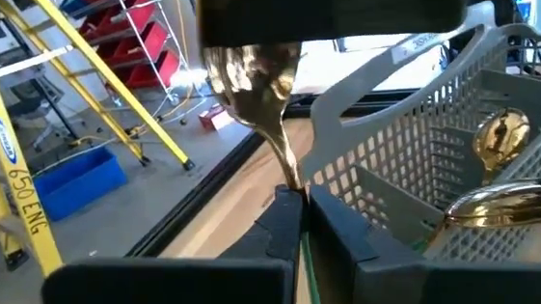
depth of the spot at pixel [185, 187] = 2.08 metres
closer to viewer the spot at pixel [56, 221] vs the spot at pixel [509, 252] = the spot at pixel [509, 252]
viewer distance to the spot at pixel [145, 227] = 1.84 metres
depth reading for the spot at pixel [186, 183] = 2.12 metres
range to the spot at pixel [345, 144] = 0.23 metres
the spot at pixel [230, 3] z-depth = 0.08 metres
